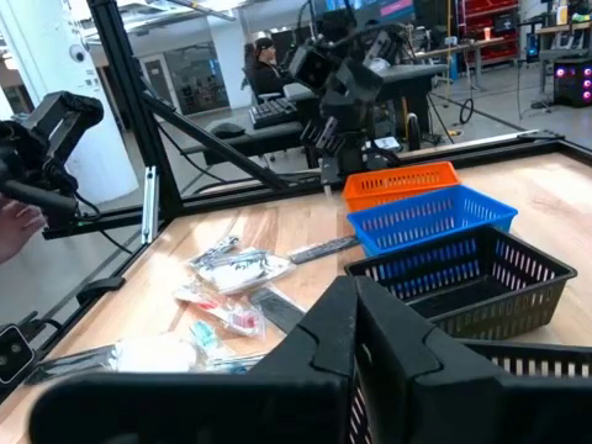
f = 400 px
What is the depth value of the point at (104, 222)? ~82.0 centimetres.
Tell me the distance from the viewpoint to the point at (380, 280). ~37.8 centimetres.
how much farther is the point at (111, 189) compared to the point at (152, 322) ~340.9 centimetres.
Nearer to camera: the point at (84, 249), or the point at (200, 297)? The point at (200, 297).
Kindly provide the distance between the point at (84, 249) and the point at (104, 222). ~256.8 centimetres.
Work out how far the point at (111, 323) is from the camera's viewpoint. ~47.5 centimetres.
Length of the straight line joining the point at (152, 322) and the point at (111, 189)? ~377.5 centimetres.
